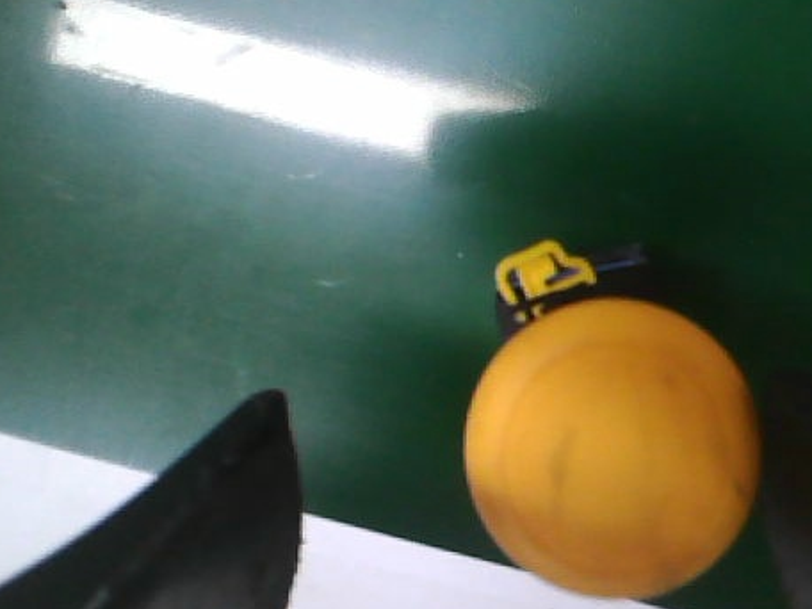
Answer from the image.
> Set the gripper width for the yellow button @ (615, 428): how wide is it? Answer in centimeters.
3.8 cm.
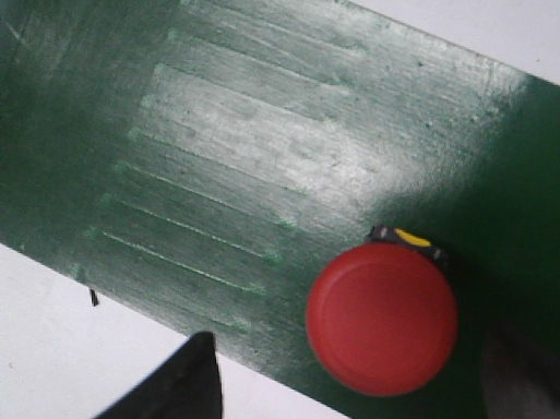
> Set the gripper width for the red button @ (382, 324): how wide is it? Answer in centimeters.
3.8 cm.
